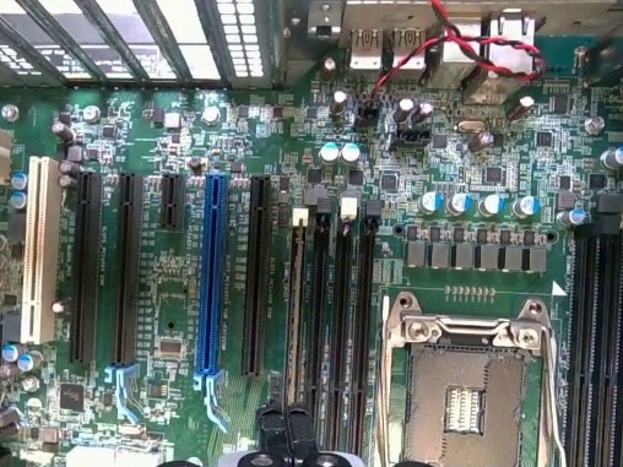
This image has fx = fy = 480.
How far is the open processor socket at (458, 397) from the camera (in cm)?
20.3
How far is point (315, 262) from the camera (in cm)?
21.8
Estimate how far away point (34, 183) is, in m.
0.22
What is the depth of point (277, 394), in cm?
22.3
